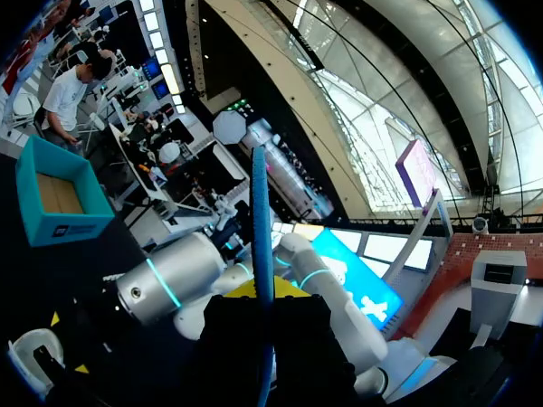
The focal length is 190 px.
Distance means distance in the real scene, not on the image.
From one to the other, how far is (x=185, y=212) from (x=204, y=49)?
5.89 meters

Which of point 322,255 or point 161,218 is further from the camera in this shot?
point 161,218

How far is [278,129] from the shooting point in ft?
21.05

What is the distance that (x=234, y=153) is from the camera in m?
6.62

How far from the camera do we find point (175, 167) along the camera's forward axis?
207.40 inches

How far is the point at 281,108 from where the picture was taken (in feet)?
18.81

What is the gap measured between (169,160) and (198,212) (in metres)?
1.52

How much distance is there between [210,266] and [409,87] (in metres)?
5.45

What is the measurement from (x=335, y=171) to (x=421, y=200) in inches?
177.74

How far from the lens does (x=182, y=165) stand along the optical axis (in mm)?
5550

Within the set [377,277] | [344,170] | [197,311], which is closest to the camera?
[197,311]

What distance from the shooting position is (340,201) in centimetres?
655.3

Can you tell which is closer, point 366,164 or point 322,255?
point 322,255

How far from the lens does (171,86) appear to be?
551.6 cm

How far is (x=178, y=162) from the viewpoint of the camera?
5417 millimetres

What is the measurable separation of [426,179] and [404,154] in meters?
0.46

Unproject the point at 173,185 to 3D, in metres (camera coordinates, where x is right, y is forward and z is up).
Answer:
(-3.022, 5.343, 0.544)

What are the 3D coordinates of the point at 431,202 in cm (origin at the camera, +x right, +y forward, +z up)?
(202.0, 179.8, 1.7)

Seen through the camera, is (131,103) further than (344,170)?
No

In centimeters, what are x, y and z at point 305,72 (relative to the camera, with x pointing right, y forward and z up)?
(101.8, 466.1, 387.5)

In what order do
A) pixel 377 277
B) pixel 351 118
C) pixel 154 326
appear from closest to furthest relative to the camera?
pixel 154 326
pixel 377 277
pixel 351 118

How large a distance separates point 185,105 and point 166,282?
769.7 cm

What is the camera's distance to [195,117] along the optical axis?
20.438 feet
